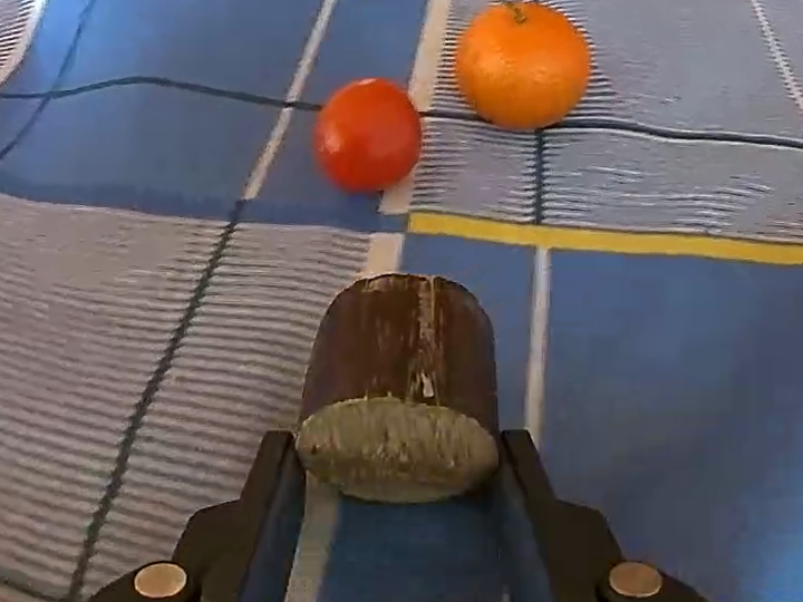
If you scanned the image starting at its right edge, which would you reach last, the orange located at x=523, y=54 or the red tomato located at x=368, y=129?
=> the red tomato
If the orange located at x=523, y=54 is pushed straight away from the red tomato located at x=368, y=129, which way does the orange located at x=523, y=54 slide in the image, right or left?
=> right
